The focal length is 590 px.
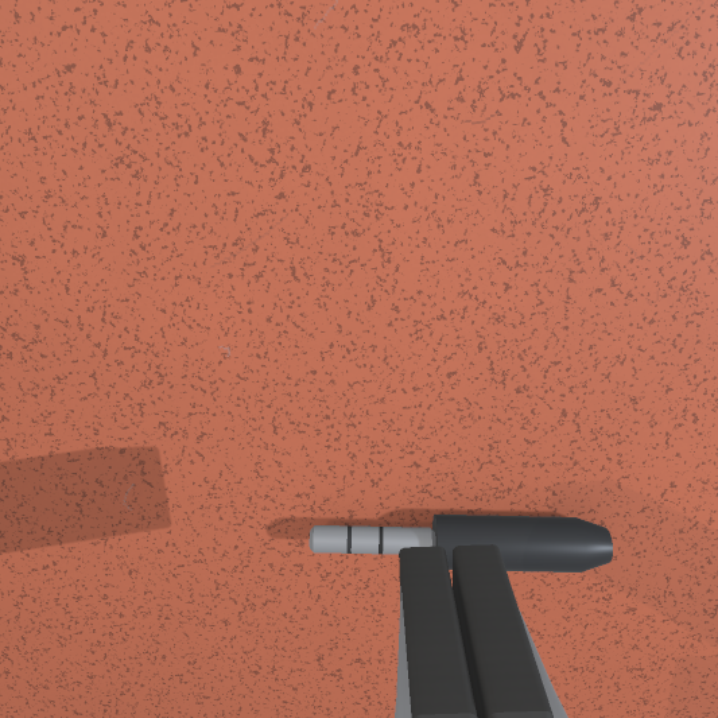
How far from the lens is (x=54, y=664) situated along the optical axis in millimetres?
169

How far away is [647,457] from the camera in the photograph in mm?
141

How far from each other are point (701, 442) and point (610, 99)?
81 mm

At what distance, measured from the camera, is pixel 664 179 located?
0.390ft

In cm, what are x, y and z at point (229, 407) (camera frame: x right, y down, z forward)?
(-3.0, 1.1, 13.9)

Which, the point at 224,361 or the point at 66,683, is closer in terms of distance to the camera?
the point at 224,361

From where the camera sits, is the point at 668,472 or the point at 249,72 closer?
the point at 249,72

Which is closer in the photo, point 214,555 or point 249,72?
point 249,72

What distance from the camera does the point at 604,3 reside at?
0.108 meters

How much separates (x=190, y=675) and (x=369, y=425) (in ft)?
0.308

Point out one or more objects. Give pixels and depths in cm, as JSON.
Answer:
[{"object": "plug", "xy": [509, 532], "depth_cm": 13.8}]

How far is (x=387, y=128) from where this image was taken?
0.384ft

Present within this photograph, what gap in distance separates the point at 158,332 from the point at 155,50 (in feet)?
0.186

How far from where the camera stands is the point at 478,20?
11.0 cm

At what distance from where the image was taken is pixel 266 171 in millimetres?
120

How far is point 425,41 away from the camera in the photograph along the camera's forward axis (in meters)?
0.111

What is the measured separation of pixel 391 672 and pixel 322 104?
5.82 inches

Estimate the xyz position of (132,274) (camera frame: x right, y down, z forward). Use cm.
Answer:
(-4.9, -1.8, 12.9)
